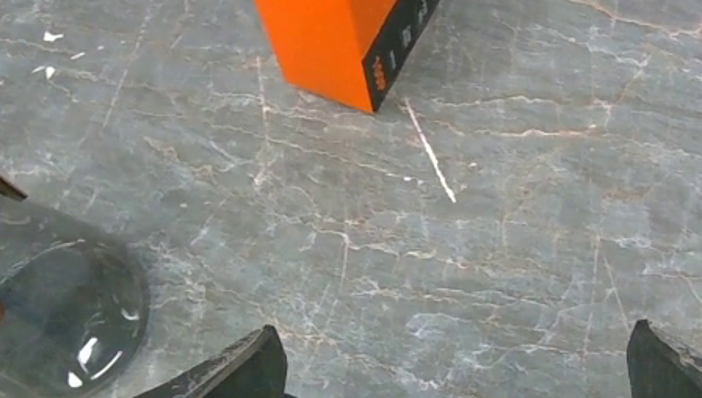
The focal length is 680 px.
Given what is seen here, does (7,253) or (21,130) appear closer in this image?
(7,253)

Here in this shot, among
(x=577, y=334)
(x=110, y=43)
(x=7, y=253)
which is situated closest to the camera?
(x=7, y=253)

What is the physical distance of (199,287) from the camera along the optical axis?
0.34 m

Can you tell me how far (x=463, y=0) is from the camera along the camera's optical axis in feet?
1.33

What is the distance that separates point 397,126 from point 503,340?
0.13 metres

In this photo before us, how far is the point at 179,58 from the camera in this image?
16.20 inches

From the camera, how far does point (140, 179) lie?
14.85 inches

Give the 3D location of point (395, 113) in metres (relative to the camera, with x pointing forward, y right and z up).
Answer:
(0.375, 0.026, 0.046)

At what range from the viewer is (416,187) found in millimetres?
352

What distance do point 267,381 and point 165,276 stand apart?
224 millimetres

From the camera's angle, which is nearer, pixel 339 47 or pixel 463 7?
pixel 339 47

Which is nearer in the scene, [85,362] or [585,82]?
[85,362]

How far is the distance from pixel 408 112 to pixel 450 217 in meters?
0.07

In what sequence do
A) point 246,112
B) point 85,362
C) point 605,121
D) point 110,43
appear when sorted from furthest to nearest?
point 110,43 > point 246,112 > point 605,121 > point 85,362

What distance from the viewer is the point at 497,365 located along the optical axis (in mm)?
302

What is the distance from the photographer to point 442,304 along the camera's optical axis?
320mm

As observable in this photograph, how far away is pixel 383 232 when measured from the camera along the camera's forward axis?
0.34 metres

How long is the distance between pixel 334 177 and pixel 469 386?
0.13 meters

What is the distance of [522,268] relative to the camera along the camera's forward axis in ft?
1.06

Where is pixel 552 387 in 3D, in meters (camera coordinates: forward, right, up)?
(0.293, 0.092, -0.086)

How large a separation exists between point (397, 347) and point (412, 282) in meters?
0.03

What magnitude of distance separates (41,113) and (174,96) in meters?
0.07

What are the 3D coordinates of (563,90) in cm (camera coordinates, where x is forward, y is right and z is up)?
(36.8, 11.8, 6.0)
